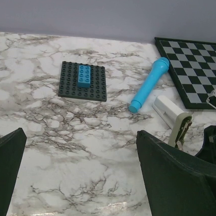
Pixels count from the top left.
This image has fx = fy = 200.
How far should I advance the hand so its fingertips are level with the dark studded baseplate near (68, 81)? Answer in a sentence. Depth-wise, along the approach, the dark studded baseplate near (68, 81) lies in front of the fingers by 322 millimeters.
Does the end effector need a leftward or rightward shift to align with the dark studded baseplate near (68, 81)? Answer in a sentence. To reach the dark studded baseplate near (68, 81), the hand has to go left.
